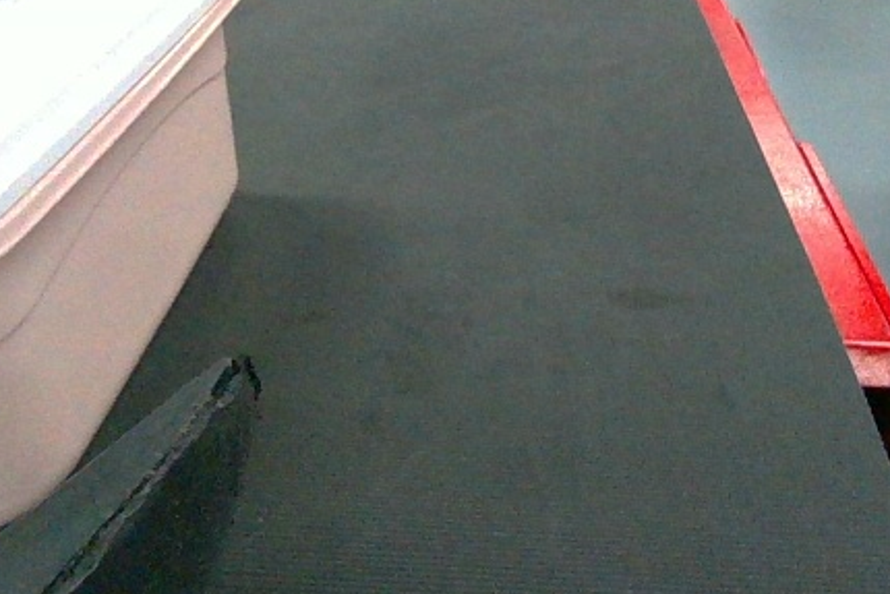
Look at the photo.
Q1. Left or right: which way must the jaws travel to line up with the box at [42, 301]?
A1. left

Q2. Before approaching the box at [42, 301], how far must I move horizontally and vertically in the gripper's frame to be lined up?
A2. 18 cm left, 11 cm down

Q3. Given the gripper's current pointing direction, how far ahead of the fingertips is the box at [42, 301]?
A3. 16 cm

